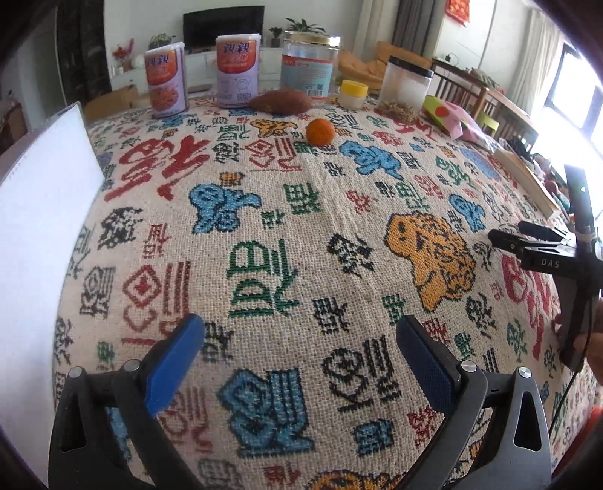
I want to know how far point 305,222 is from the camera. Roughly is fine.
That's 17 centimetres.
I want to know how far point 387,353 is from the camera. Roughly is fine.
That's 12 centimetres.
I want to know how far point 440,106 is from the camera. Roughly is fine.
That's 33 centimetres.
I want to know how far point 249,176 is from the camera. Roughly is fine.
That's 20 centimetres.
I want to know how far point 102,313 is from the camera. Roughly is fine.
That's 11 centimetres.
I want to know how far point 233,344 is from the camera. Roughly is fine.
That's 12 centimetres.
